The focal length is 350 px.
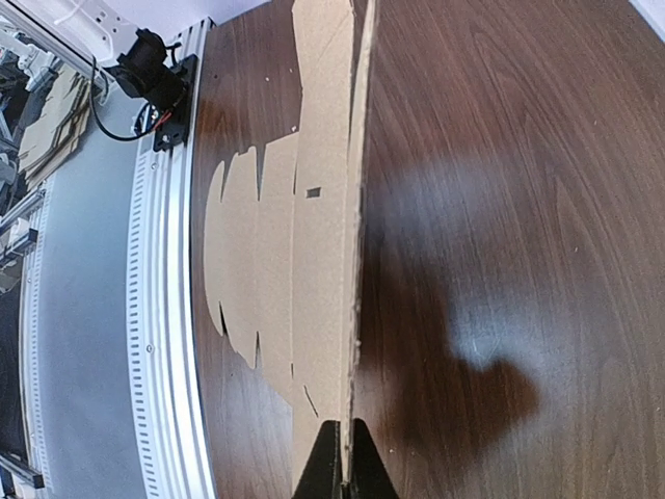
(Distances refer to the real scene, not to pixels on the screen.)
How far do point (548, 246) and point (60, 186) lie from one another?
891 millimetres

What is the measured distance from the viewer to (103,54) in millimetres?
344

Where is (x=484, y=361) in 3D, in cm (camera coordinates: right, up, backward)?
(13.1, -10.1, -28.5)

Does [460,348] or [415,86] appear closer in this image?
[460,348]

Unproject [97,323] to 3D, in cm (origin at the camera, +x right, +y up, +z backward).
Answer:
(-37.5, -11.9, -45.3)

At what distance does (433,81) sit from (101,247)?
21.82 inches

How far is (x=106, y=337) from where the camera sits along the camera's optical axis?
0.439 metres

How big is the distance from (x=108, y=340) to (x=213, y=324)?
0.676ft

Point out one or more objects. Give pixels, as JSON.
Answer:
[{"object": "blank", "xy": [317, 208]}]

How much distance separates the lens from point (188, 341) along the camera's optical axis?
39.3cm

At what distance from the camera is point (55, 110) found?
64.8cm

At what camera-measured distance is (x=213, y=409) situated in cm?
36.0

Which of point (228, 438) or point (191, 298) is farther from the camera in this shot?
point (191, 298)

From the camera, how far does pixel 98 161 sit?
570mm

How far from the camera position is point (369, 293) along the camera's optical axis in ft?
1.111

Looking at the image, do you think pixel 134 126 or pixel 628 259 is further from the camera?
pixel 134 126

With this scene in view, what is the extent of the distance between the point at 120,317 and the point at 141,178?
22.1 cm

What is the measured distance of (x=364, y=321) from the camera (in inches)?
13.14
